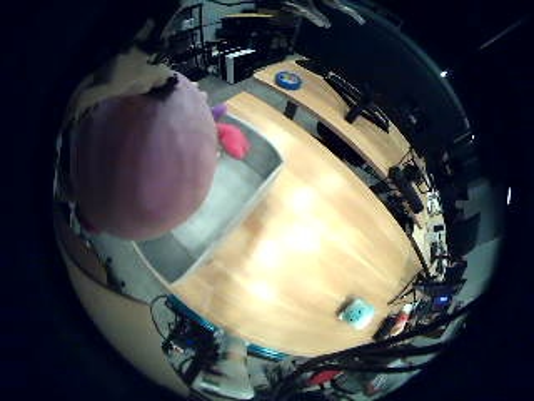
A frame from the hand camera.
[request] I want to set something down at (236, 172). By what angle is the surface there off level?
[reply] 2 deg
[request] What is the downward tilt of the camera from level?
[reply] 80 deg
